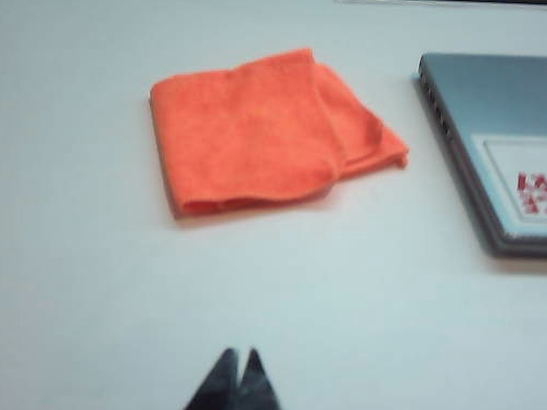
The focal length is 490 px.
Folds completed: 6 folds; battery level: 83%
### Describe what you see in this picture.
A folded orange cloth lies on a pale surface, with a flat grey object bearing a white label with red marks partly in view on the right and dark gripper tips at the bottom edge.

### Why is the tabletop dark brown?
The tabletop isn't dark brown; it is a pale, whitish colour.

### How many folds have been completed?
6 folds

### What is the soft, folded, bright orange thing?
It is a folded cloth.

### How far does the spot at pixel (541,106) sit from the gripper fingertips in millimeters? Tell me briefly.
Approximately 364 mm.

